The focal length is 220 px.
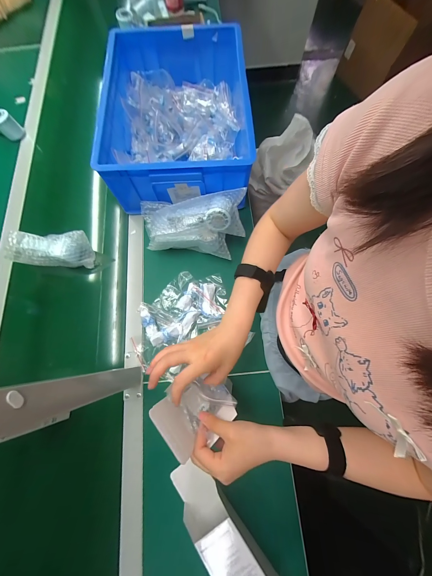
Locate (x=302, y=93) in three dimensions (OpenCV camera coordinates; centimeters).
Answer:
(76.1, -172.3, 193.0)

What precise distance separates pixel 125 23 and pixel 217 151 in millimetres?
603

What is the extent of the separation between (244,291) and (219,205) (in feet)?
0.73

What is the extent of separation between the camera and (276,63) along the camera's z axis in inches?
69.39

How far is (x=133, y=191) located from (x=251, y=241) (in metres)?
0.33

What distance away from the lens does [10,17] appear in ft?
2.68

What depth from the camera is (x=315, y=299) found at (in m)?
0.24

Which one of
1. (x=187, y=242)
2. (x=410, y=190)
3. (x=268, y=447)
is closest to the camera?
(x=410, y=190)

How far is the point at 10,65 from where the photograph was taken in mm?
827

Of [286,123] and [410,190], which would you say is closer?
[410,190]

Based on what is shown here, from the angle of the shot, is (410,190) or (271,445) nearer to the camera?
(410,190)

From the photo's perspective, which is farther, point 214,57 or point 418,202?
point 214,57

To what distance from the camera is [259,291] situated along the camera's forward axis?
0.34 metres

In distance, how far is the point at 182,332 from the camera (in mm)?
497

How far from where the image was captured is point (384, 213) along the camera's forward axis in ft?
0.48

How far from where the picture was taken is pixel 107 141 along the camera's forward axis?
1.615 feet

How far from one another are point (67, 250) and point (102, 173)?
0.19m

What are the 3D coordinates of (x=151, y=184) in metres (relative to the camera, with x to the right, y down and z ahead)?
(-0.145, -0.232, 0.492)

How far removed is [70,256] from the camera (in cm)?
52.1

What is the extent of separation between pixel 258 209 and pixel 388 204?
1121mm

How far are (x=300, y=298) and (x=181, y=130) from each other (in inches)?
23.60

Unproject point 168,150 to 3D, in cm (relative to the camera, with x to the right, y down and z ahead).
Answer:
(-13.3, -38.4, 61.0)

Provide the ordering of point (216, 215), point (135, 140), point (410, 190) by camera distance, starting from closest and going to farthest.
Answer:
1. point (410, 190)
2. point (216, 215)
3. point (135, 140)
